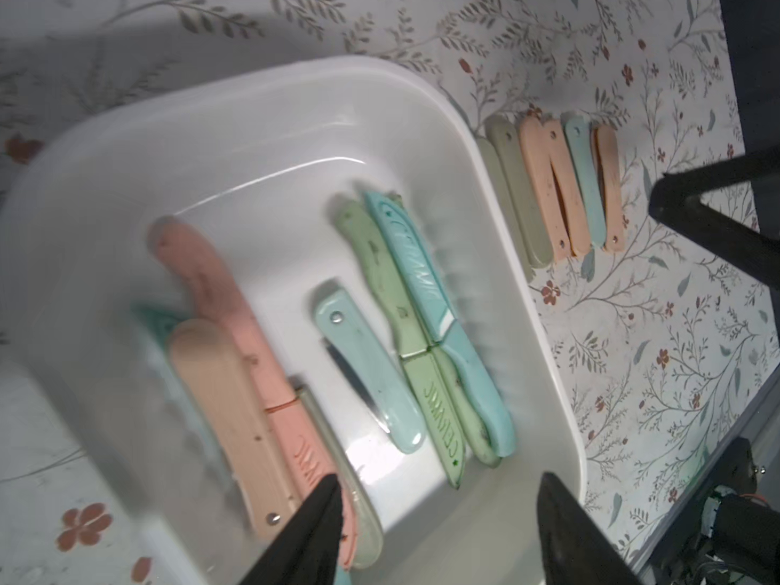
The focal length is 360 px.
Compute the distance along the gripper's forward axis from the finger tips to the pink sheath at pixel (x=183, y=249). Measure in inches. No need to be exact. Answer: It's 3 inches.
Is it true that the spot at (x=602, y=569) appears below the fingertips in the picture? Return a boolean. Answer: True.
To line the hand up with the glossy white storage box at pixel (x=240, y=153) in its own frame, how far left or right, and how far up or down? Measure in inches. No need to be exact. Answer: To center the glossy white storage box at pixel (x=240, y=153) on the tool axis, the gripper moves 3 inches to the left and 3 inches up.
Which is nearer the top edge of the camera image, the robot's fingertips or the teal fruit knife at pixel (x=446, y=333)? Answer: The teal fruit knife at pixel (x=446, y=333) is nearer the top of the camera image than the robot's fingertips.
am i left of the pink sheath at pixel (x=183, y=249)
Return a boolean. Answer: false
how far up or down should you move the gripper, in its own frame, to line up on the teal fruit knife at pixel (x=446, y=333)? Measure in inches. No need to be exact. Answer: The up/down offset of the teal fruit knife at pixel (x=446, y=333) from the tool axis, in gripper coordinates, is 1 inch down.
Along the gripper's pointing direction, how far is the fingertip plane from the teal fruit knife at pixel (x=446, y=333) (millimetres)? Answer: 113 millimetres or so.
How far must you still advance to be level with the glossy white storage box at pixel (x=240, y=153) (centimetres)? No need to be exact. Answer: 10 centimetres from the fingertips.
